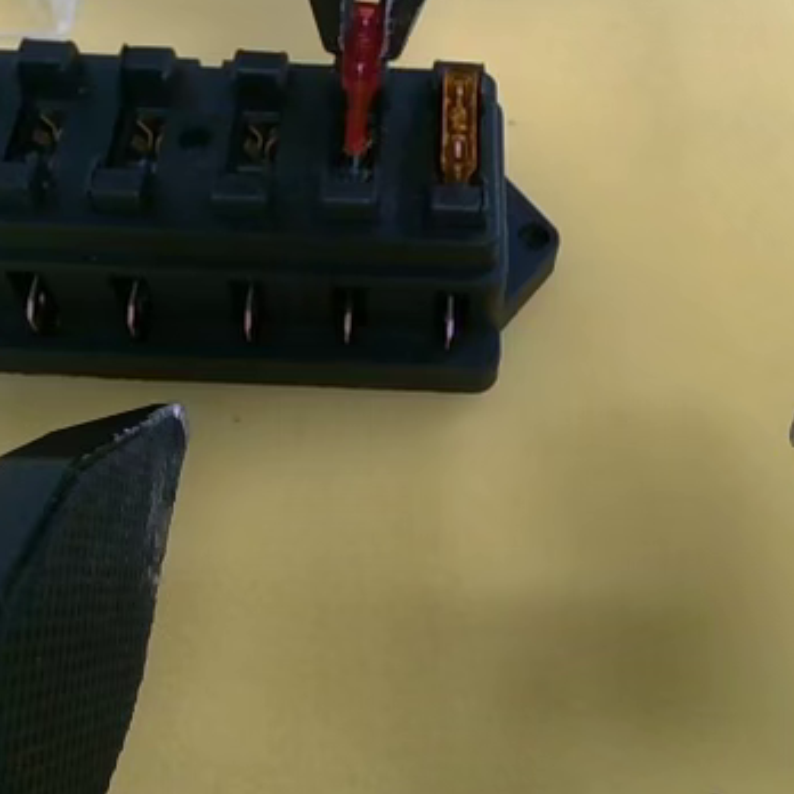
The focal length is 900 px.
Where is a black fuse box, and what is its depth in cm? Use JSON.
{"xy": [138, 211], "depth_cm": 12.4}
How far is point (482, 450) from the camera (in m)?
0.139
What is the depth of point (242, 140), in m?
0.132
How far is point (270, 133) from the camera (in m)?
0.132
